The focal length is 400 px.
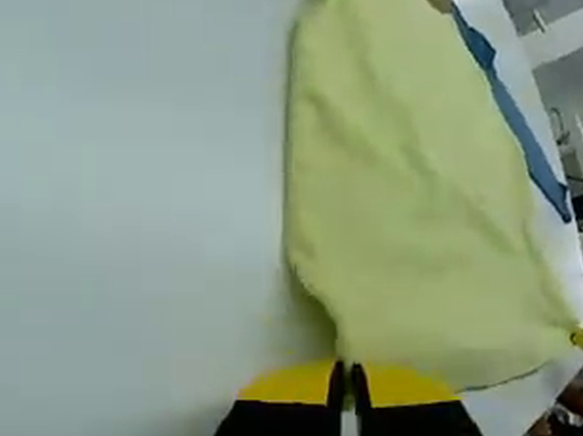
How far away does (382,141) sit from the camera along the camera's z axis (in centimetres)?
20.7

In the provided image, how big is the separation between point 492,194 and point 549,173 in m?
0.365

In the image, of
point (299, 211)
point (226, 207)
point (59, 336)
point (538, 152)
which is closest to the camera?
point (59, 336)

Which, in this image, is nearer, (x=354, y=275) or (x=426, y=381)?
(x=426, y=381)

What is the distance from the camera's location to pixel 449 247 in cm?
22.8

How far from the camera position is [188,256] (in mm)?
125

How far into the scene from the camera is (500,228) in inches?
11.64

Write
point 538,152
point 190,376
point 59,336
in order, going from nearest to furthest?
1. point 59,336
2. point 190,376
3. point 538,152

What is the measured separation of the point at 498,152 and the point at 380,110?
20.3 centimetres

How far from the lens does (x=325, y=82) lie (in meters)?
0.191

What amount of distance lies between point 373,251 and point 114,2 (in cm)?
15.3

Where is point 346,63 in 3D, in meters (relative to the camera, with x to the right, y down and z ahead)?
(0.029, -0.085, 0.208)

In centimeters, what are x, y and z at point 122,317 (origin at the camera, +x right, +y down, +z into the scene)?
(-4.9, 2.9, 10.5)

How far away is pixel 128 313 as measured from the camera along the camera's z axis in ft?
0.350

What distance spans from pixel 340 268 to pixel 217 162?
0.222 ft

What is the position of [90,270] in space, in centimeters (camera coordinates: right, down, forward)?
(-5.7, 1.5, 10.2)

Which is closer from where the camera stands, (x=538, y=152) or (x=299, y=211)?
(x=299, y=211)

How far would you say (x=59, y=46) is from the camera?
4.20 inches

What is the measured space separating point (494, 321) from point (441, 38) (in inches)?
10.41

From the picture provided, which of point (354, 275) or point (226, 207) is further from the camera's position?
point (354, 275)

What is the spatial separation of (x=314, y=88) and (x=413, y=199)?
0.082m

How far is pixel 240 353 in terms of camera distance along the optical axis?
0.128 metres

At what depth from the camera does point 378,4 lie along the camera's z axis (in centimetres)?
26.1
